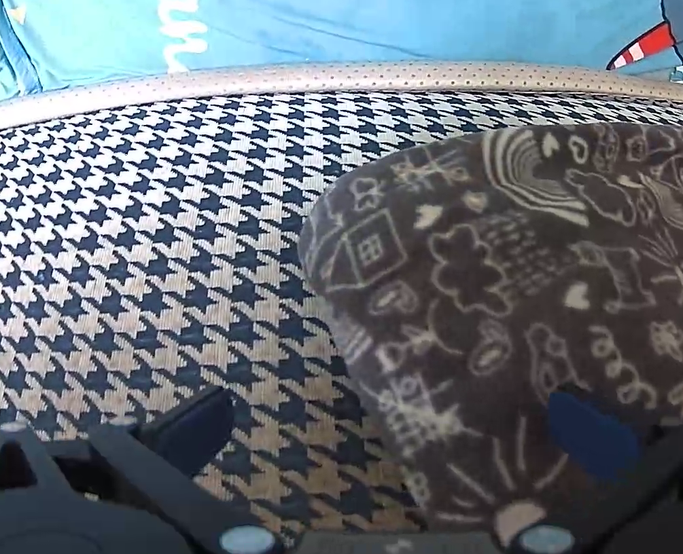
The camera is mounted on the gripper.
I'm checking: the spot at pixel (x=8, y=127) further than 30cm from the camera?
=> yes
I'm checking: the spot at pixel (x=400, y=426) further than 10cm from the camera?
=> yes
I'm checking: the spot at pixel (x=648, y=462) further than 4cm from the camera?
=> yes
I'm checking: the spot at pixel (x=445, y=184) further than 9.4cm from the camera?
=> yes
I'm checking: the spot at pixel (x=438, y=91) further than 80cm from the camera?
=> no
